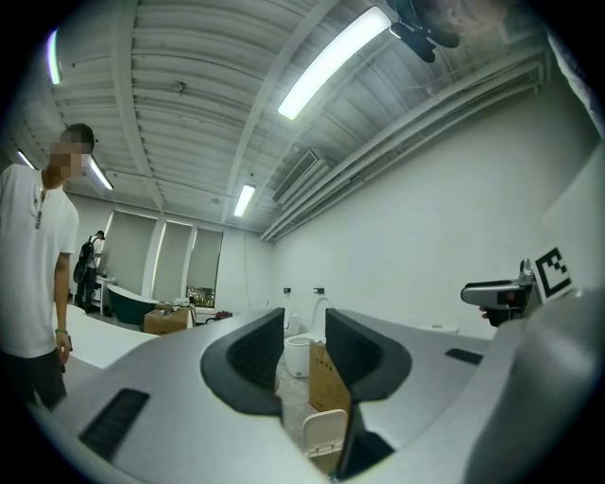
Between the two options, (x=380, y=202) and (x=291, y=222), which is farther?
(x=291, y=222)

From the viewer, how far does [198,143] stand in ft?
4.803

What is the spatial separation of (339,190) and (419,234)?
1.367 metres

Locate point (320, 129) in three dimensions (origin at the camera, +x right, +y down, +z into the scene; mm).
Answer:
(195, -1356, 1484)

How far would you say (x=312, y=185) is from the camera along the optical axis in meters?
2.145

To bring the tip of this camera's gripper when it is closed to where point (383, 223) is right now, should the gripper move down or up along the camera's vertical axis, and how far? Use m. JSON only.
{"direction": "up", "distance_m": 0.262}

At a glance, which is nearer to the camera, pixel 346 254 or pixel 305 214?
pixel 346 254

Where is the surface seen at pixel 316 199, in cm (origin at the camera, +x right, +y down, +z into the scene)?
(18.3, -66.8, 226.1)

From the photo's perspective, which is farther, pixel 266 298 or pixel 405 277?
pixel 266 298

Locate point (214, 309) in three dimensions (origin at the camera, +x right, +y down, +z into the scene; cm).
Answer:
(-220.9, 167.3, 295.4)

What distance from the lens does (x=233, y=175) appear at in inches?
75.26

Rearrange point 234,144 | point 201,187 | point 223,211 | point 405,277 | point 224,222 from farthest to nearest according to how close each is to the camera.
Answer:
1. point 224,222
2. point 223,211
3. point 201,187
4. point 234,144
5. point 405,277

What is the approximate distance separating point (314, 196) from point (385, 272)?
156.0 cm

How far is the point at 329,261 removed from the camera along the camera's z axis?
7.281ft

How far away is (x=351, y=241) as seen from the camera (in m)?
1.930

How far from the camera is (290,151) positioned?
1789 mm

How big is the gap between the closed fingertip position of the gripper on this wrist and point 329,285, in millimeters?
2137

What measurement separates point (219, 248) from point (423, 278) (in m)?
4.186

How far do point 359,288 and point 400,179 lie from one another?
1.432 meters

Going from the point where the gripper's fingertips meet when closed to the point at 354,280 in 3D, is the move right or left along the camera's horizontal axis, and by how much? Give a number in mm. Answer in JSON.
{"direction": "right", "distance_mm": 633}

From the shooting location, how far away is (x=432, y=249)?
108.5 cm

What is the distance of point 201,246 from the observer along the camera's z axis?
3.300 metres

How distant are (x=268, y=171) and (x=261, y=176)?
0.182 metres

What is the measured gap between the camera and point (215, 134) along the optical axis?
1.402 meters

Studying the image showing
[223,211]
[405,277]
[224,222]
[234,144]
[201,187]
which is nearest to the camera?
[405,277]

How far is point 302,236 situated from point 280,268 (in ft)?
3.862

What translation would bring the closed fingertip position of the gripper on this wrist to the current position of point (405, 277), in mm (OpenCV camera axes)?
(1010, 317, 1152)
